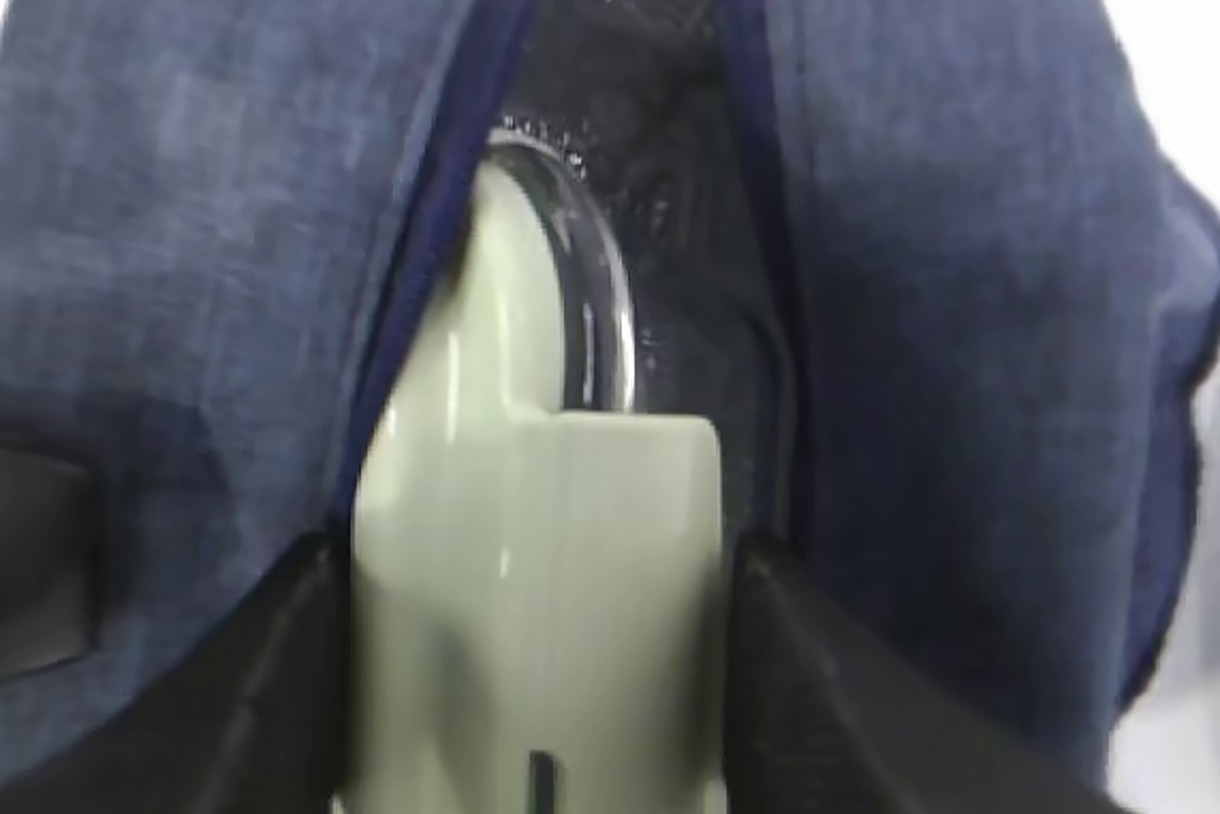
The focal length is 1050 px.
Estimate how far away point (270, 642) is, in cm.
9.1
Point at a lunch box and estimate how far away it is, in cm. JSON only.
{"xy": [537, 616], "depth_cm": 9.8}
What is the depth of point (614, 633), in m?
0.098
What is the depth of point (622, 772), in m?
0.100
